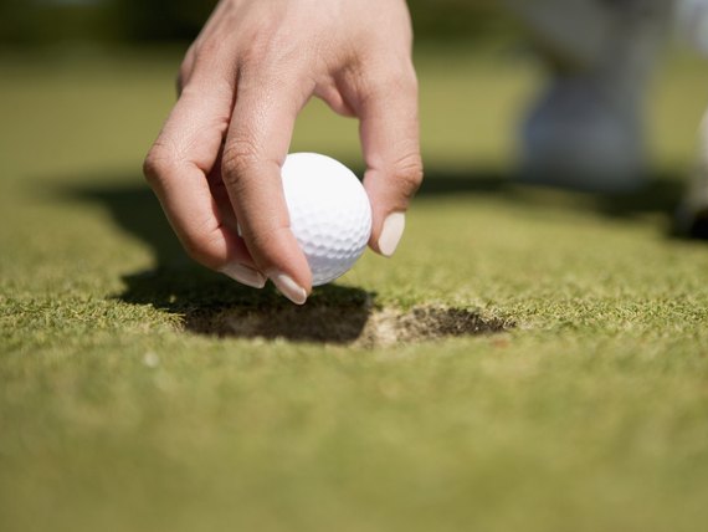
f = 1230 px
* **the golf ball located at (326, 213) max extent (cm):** 4
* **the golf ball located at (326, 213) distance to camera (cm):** 39
